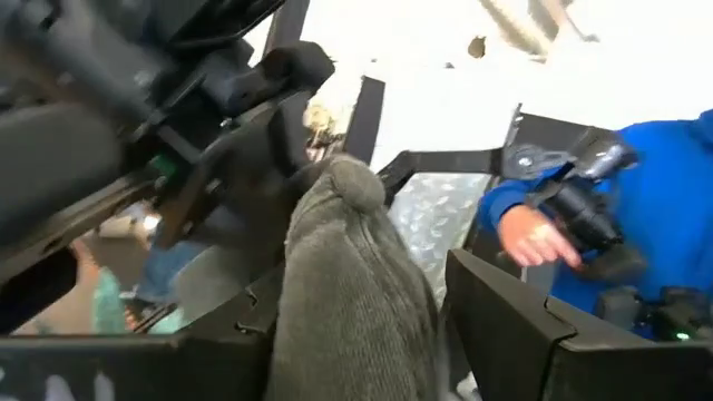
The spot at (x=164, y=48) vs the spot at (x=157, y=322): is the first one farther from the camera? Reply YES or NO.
NO
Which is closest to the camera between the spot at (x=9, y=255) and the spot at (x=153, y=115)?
the spot at (x=9, y=255)
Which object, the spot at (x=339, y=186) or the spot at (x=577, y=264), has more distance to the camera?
the spot at (x=577, y=264)
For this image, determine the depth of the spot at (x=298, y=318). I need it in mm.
approximately 71 mm
